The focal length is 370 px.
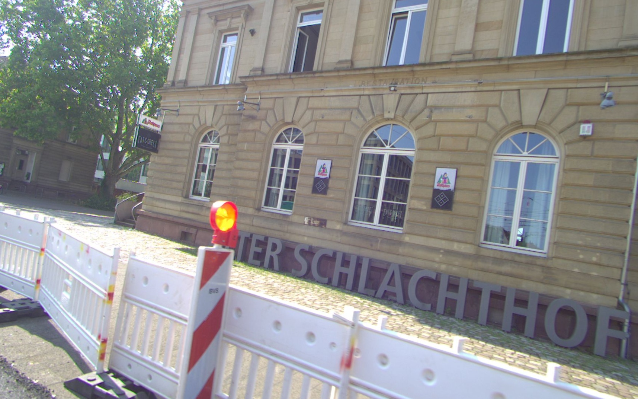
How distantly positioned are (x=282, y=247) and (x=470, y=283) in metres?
4.99

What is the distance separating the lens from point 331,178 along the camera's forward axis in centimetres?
1059

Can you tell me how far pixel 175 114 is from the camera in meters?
15.2

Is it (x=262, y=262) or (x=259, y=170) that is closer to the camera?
(x=262, y=262)

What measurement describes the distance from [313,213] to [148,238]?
22.6ft

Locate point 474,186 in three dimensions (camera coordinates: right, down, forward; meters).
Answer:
(3.65, -0.29, 8.69)

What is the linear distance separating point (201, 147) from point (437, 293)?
34.1 ft

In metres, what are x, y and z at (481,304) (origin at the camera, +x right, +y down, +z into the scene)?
(3.62, 2.24, 8.16)

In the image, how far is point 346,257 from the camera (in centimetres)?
973

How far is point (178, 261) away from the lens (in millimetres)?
9580

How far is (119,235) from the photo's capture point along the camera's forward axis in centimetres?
1305

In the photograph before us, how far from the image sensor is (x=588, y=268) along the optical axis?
7459 millimetres

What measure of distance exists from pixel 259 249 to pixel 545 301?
7.23 meters

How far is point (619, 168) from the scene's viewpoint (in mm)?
7445

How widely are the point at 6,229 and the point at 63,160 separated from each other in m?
39.5

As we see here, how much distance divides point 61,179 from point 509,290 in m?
42.5

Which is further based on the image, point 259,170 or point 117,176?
point 117,176

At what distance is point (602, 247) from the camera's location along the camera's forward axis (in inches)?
290

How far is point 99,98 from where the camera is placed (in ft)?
93.9

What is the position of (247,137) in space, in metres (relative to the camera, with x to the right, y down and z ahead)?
(-2.41, -2.00, 12.37)

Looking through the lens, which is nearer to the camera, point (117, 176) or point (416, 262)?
point (416, 262)

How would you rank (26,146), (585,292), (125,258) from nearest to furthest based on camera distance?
(585,292) < (125,258) < (26,146)

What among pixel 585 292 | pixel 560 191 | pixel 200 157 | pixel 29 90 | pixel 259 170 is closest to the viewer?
pixel 585 292
